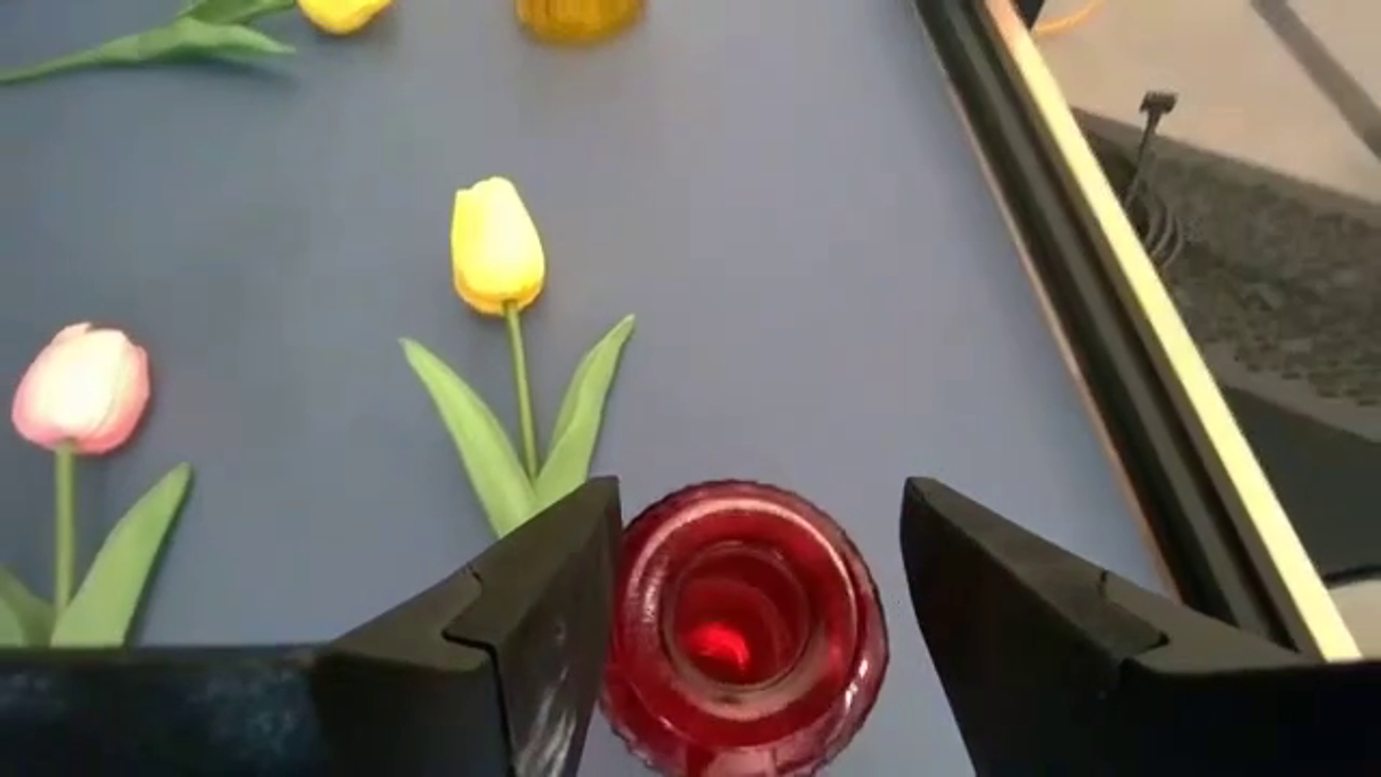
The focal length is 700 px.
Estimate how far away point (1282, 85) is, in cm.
143.7
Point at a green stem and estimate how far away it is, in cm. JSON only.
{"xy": [65, 538], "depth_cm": 23.5}
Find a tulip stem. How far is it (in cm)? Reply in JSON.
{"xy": [510, 309], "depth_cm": 25.8}
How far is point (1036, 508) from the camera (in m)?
0.236
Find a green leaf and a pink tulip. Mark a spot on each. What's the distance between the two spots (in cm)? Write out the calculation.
Green leaf: pixel (98, 616), depth ≈ 21.7 cm
Pink tulip: pixel (83, 387), depth ≈ 23.8 cm
Difference in the image plane ≈ 7.6 cm
Depth difference = 23.8 - 21.7 = 2.1 cm
Distance = √(difference in the image plane² + depth difference²) = √(7.6² + 2.1²) = 7.9 cm
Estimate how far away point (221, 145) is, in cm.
31.3
